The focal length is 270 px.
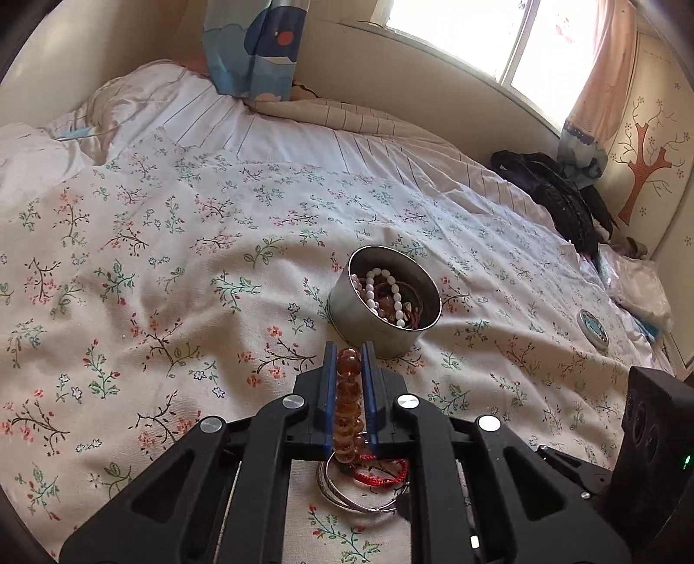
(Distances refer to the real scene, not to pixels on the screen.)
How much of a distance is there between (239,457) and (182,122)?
638 millimetres

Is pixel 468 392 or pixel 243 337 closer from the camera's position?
pixel 243 337

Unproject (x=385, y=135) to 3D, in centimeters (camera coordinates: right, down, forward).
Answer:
(13.0, -46.8, 75.3)

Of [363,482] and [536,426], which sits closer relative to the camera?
[363,482]

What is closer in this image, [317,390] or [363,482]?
[317,390]

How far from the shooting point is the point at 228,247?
0.773ft

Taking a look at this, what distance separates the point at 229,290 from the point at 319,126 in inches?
27.94

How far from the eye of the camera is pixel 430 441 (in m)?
0.062

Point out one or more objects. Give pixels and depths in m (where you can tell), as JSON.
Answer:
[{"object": "white floral quilt", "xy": [182, 278], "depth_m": 0.211}, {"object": "blue patterned curtain", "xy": [252, 44]}]

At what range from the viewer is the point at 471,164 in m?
0.724

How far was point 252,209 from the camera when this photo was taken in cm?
32.4

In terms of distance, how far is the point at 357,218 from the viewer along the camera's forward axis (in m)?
0.374

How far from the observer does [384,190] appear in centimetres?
49.7

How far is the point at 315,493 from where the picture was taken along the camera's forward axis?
0.128 metres

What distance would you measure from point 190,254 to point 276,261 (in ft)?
0.302

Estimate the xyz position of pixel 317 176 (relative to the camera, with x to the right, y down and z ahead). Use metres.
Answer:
(-0.048, -0.187, 0.446)

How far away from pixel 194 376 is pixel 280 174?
1.237 feet

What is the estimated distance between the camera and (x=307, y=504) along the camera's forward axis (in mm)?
120
